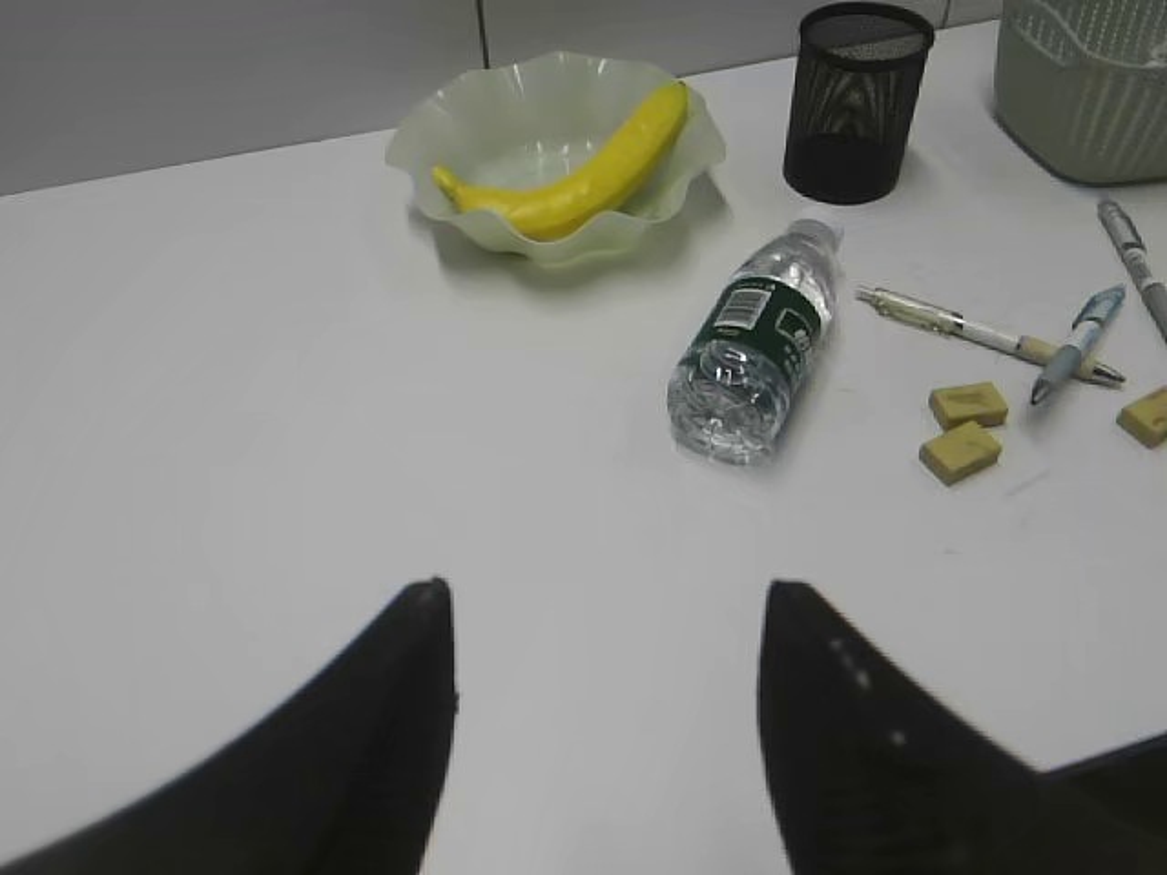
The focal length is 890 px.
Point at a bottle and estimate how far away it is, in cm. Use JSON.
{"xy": [739, 374], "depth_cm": 42.1}
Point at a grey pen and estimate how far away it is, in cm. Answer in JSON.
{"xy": [1104, 301], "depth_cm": 50.0}
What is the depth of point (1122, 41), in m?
0.703
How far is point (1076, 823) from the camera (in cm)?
6.7
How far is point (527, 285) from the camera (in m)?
0.558
